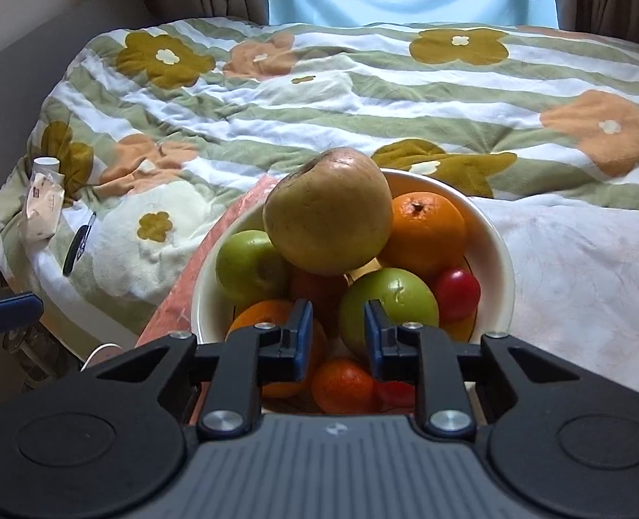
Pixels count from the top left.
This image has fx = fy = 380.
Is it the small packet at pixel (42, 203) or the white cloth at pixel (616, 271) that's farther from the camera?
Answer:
small packet
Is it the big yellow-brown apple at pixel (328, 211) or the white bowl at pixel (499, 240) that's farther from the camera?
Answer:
white bowl
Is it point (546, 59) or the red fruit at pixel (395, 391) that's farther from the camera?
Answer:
point (546, 59)
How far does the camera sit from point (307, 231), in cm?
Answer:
19.5
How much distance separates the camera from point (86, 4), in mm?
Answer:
989
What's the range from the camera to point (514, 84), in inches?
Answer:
27.9
